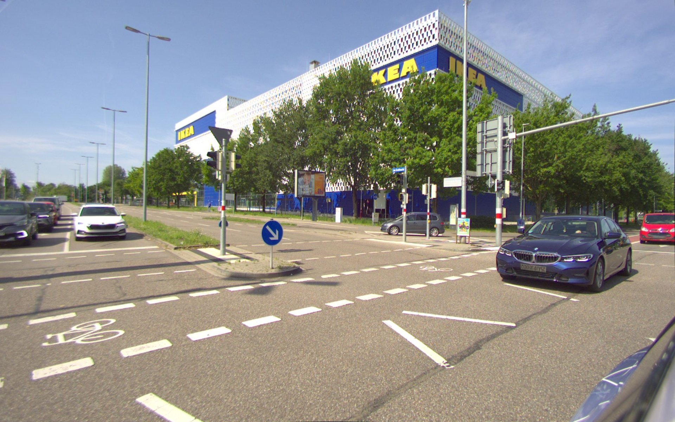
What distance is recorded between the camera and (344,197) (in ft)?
209

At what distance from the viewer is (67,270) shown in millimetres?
8217

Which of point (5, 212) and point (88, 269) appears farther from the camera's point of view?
point (5, 212)

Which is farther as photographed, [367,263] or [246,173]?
[246,173]

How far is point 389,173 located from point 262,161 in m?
20.8

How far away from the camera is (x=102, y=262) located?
30.5ft

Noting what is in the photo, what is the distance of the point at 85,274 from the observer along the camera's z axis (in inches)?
306

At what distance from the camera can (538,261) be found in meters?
6.77

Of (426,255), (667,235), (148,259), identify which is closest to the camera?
(148,259)

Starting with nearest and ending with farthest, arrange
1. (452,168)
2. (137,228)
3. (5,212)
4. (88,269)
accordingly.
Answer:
(88,269) < (5,212) < (137,228) < (452,168)

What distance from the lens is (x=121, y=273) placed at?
26.0 ft

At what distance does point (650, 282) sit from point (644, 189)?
2443 inches

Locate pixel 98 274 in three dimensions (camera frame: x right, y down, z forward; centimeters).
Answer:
(-524, 145, 782)

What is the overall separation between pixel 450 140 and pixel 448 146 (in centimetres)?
61

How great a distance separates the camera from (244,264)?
8.72 m

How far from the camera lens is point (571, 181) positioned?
134ft

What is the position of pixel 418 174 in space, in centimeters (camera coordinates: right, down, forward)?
(774, -281, 3174)

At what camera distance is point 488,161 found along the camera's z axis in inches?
724

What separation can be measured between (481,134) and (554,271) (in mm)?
13604

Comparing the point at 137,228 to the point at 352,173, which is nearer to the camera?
the point at 137,228

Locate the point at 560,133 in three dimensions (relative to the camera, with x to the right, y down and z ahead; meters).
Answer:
(22.51, -6.98, 34.46)

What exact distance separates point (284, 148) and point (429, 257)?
40341 mm

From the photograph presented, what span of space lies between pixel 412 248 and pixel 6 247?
48.3 ft
